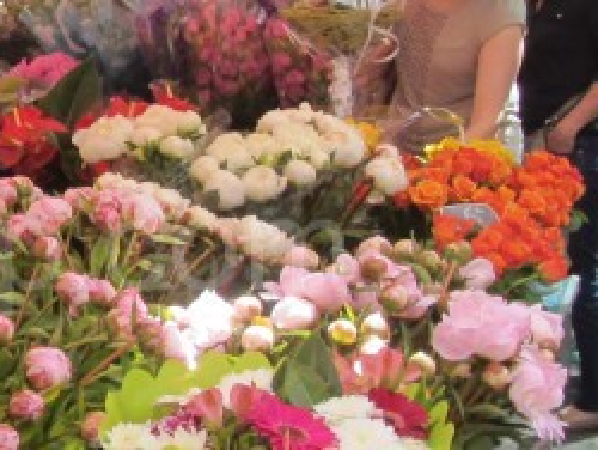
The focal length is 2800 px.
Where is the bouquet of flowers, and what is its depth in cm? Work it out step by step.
Position in the image: (505, 199)
Edges: (412, 168), (563, 230)
Apparent size = sqrt((563 - 412)^2 + (230 - 168)^2) = 163 px
Real size ≈ 26.8 cm
Depth = focal length * real size / apparent size = 2800 * 26.8 / 163 = 460.4 cm
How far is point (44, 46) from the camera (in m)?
5.338
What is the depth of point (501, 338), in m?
3.542
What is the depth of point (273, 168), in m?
4.501
